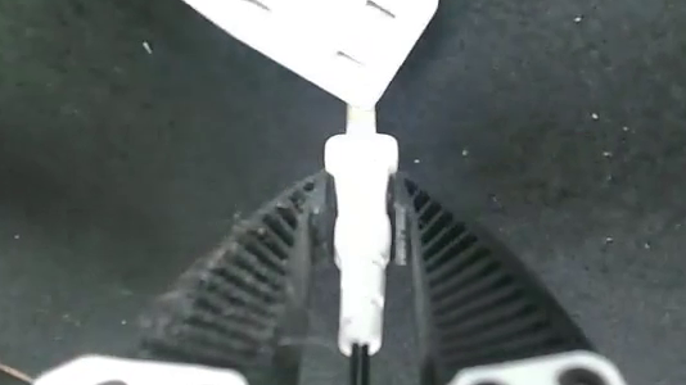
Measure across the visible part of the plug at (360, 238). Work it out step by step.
Actual span ≈ 4.6 cm
Edge pixels: (360, 122), (360, 344)
Span in pixels = 344 - 122 = 222 px
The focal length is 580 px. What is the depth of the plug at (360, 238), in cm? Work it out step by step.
Depth = focal length * actual span / span in pixels = 580 * 4.6 / 222 = 12.0 cm
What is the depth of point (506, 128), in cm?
14.4
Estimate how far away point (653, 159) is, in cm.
14.5
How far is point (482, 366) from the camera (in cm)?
8.0
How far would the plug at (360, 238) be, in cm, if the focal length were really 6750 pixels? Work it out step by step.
Depth = focal length * actual span / span in pixels = 6750 * 4.6 / 222 = 139.9 cm
